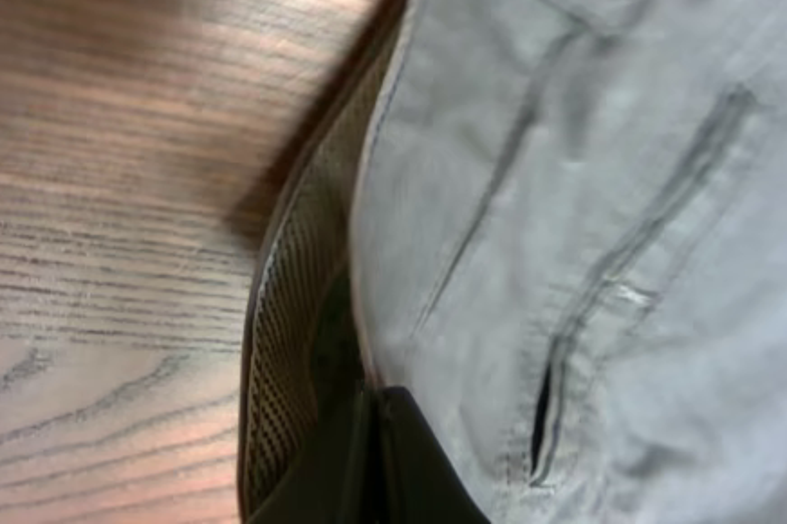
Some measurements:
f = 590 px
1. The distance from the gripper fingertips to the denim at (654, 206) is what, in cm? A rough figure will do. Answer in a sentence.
The gap is 12 centimeters.
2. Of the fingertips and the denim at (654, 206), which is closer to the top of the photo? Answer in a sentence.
The denim at (654, 206) is closer to the top edge than the fingertips.
